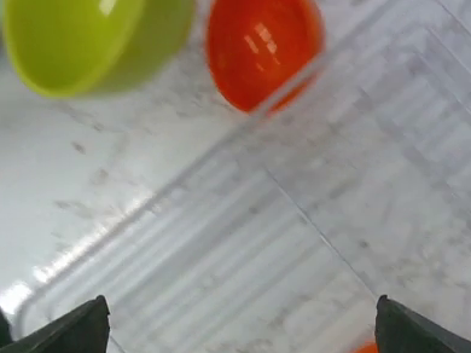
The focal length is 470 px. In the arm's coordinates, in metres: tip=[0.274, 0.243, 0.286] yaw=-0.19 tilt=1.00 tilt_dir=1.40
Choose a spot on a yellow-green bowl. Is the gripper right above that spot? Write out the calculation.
Yellow-green bowl: pixel (92, 23)
Going straight down, the gripper lands at: (250, 311)
Gap right in the picture ≈ -0.081 m
Gap up in the picture ≈ 0.151 m
Picture right, in the arm's axes = (cos(yaw), sin(yaw)) = (cos(-0.19), sin(-0.19)) = (0.982, -0.189)
Picture up, in the arm's axes = (-sin(yaw), cos(yaw)) = (0.189, 0.982)
Move = gap right × picture right + gap up × picture up = -0.081 × (0.982, -0.189) + 0.151 × (0.189, 0.982) = (-0.051, 0.164) m
New position = tip + move = (0.274, 0.243) + (-0.051, 0.164) = (0.223, 0.407) m
Length of the move = √((-0.051)² + 0.164²) = 0.172 m
Lined up (within 0.02 m)? 0.172 ≥ 0.02, so no
